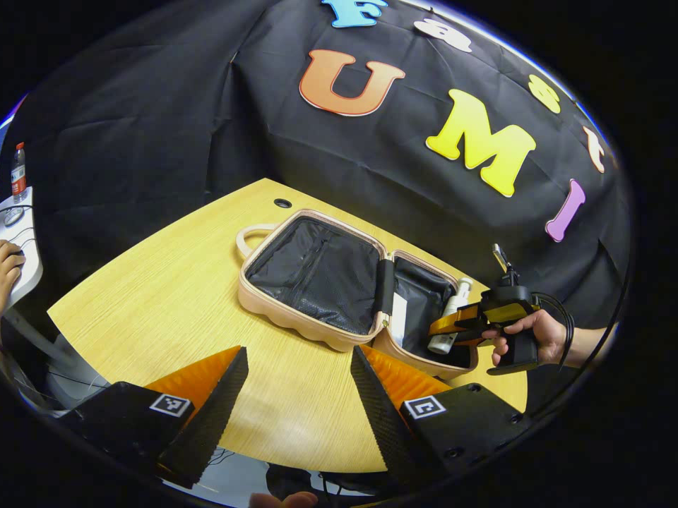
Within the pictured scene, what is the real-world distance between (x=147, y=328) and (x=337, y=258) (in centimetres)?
34.9

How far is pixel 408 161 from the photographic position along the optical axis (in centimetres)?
59.7

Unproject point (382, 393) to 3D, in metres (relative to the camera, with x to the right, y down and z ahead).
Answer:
(0.024, 0.075, 0.087)

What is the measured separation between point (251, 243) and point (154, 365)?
0.305 m

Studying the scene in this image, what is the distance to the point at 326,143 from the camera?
0.611m

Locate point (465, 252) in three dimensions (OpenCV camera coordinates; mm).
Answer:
(460, -9, 722)

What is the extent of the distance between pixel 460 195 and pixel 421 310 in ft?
1.396

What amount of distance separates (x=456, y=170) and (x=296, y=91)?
56.3 cm

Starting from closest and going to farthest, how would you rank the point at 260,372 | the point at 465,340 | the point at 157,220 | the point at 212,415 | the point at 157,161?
the point at 212,415
the point at 260,372
the point at 465,340
the point at 157,161
the point at 157,220

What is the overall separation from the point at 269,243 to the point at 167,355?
0.800 feet

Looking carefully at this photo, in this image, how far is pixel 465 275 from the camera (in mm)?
770

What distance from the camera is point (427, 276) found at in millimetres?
530

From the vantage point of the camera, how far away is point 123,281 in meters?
0.209

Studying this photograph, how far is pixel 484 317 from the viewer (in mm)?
288

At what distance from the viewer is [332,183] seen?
68.1 cm

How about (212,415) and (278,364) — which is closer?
(212,415)

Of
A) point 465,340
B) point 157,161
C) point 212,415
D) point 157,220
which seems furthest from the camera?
point 157,220

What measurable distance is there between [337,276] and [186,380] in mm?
319

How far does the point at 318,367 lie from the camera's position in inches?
10.93

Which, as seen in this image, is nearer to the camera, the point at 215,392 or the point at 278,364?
the point at 215,392

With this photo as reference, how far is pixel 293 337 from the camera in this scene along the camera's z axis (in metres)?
0.299

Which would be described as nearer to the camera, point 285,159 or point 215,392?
point 215,392

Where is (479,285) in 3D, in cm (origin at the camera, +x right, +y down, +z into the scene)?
(57.2, 13.7, 76.6)
